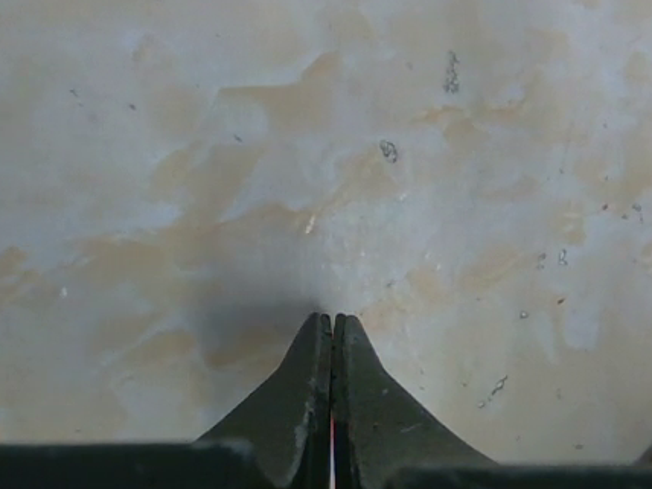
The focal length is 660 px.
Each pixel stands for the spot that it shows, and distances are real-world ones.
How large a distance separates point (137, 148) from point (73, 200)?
1.7 cm

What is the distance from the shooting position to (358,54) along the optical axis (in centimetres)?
15.4

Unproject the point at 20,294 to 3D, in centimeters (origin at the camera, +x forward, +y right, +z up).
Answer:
(13.4, -6.2, -1.0)

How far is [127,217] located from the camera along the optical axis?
14.0cm

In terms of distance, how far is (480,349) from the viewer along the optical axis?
170 mm

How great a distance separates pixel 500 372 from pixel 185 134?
0.100 meters

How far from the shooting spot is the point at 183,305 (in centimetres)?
14.5

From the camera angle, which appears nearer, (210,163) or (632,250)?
(210,163)

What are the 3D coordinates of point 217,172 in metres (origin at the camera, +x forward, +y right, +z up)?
(0.146, -0.024, 0.016)

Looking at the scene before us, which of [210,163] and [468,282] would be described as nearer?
[210,163]

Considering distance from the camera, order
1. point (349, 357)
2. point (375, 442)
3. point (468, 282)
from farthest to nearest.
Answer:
point (468, 282) > point (349, 357) > point (375, 442)

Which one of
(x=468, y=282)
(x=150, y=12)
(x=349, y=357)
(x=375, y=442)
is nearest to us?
(x=375, y=442)

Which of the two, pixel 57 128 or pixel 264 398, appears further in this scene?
pixel 57 128

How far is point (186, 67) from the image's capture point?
142mm

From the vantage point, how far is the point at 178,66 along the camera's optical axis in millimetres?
142

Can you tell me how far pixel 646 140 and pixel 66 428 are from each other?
166 mm

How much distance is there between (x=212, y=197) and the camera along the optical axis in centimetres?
14.5

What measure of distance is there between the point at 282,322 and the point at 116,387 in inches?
1.53

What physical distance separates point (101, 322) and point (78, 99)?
47 mm

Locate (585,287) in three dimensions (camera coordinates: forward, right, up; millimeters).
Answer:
(180, 71, -12)

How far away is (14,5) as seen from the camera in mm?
131

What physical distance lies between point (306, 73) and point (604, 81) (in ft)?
0.277

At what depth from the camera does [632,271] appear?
0.185 m
